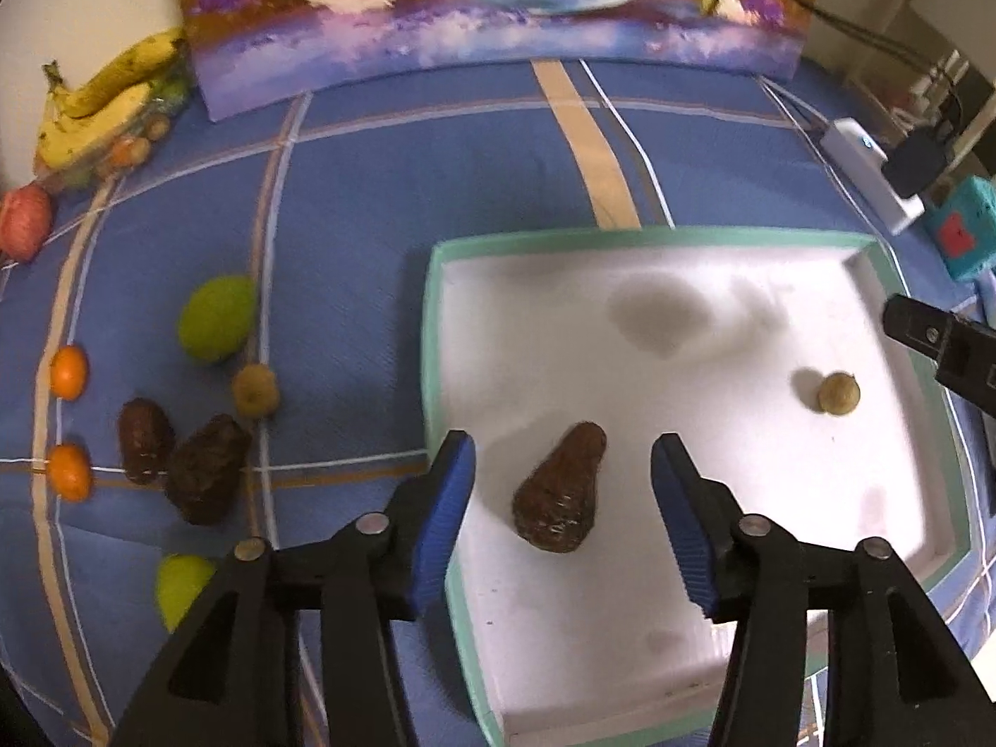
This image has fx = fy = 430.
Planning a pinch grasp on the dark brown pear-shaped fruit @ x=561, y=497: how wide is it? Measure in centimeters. Around 2.8 centimeters across.
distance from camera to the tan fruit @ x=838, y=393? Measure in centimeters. About 19.5 centimeters from the camera.
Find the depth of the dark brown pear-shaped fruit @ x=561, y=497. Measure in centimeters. The depth is 15.2 centimeters.
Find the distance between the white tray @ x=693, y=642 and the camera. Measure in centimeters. Approximately 15.2 centimeters.
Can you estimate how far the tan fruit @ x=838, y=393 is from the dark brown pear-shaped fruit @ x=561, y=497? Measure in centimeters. roughly 15.7 centimeters
